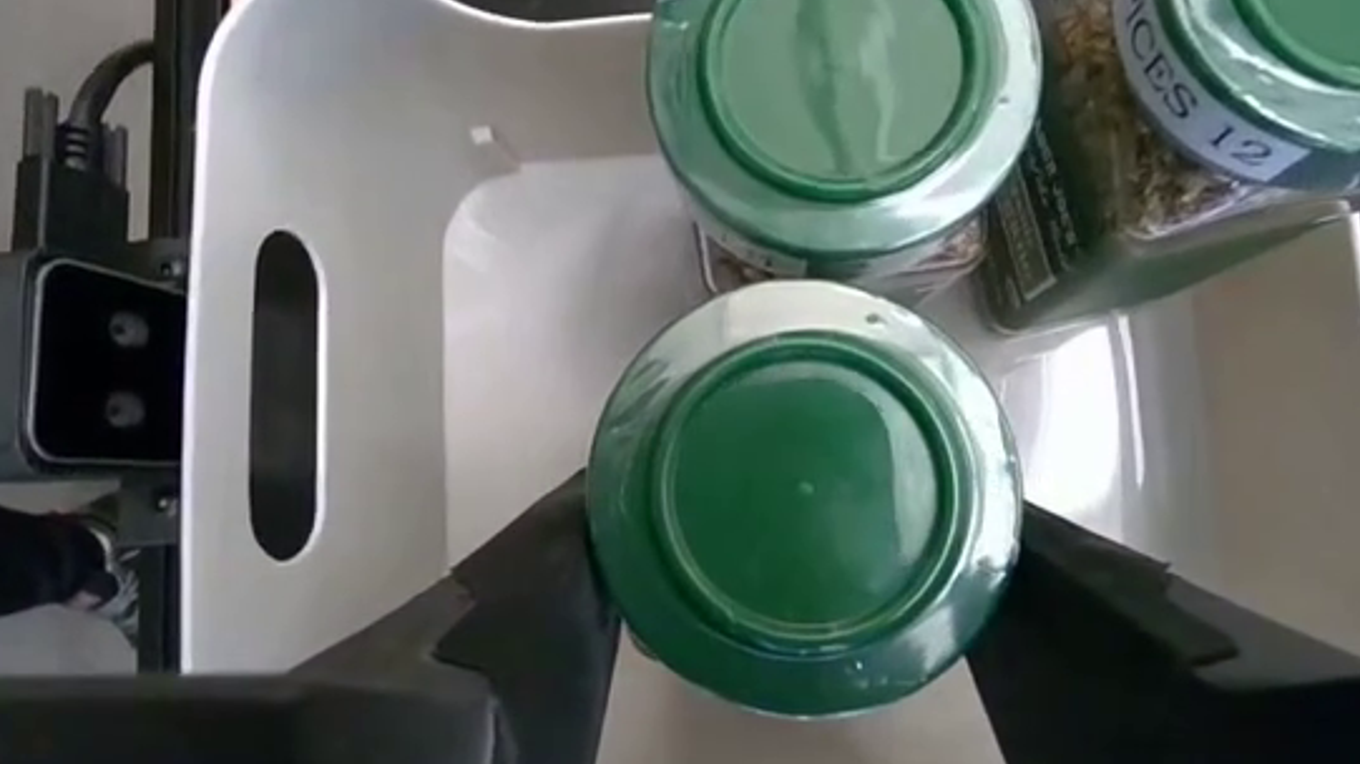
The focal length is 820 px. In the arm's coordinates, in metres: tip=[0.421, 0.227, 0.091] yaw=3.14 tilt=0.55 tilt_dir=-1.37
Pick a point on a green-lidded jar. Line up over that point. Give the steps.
Green-lidded jar: pixel (808, 496)
Going straight down, the gripper lands at: (787, 505)
Offset right in the image ≈ 0.003 m
Offset up in the image ≈ 0.000 m
Image right, in the arm's axes = (cos(yaw), sin(yaw)) = (cos(3.14), sin(3.14)) = (-1.000, 0.002)
Image up, in the arm's axes = (-sin(yaw), cos(yaw)) = (-0.002, -1.000)
Move = offset right × image right + offset up × image up = 0.003 × (-1.000, 0.002) + 0.000 × (-0.002, -1.000) = (-0.003, 0.000) m
Target = tip + move = (0.421, 0.227) + (-0.003, 0.000) = (0.418, 0.227) m
Length of the move = √((-0.003)² + 0.000²) = 0.003 m
Lined up before the move (within 0.02 m)? 0.003 < 0.02, so yes
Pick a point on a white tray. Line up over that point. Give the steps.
White tray: pixel (358, 209)
Going straight down, the gripper lands at: (787, 505)
Offset right in the image ≈ -0.087 m
Offset up in the image ≈ 0.060 m
Image right, in the arm's axes = (cos(yaw), sin(yaw)) = (cos(3.14), sin(3.14)) = (-1.000, 0.002)
Image up, in the arm's axes = (-sin(yaw), cos(yaw)) = (-0.002, -1.000)
Move = offset right × image right + offset up × image up = -0.087 × (-1.000, 0.002) + 0.060 × (-0.002, -1.000) = (0.087, -0.060) m
Target = tip + move = (0.421, 0.227) + (0.087, -0.060) = (0.508, 0.167) m
Length of the move = √(0.087² + (-0.060)²) = 0.106 m
Lined up before the move (within 0.02 m)? 0.106 ≥ 0.02, so no
